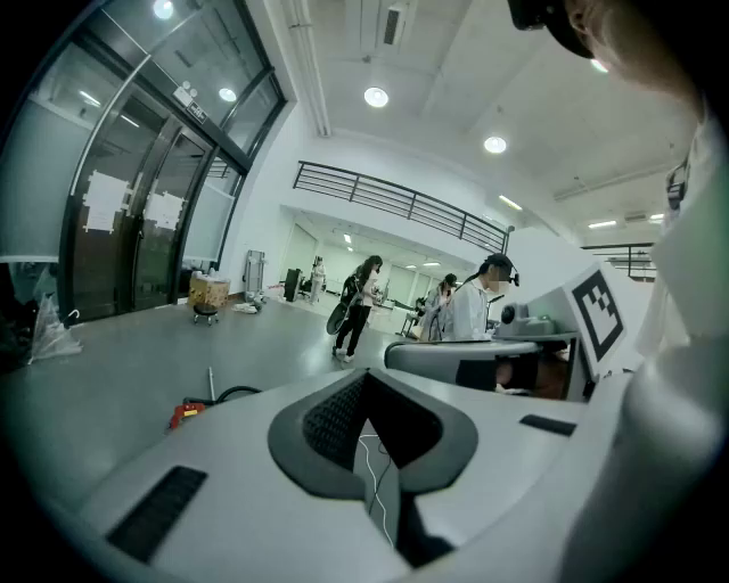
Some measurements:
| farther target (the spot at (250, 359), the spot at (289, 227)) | spot at (289, 227) |
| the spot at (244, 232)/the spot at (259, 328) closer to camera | spot at (259, 328) |
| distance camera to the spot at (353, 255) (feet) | 28.1 |
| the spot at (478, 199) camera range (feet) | 14.3 |
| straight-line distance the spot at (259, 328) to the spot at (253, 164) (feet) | 10.2 |
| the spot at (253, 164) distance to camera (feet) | 8.5 |
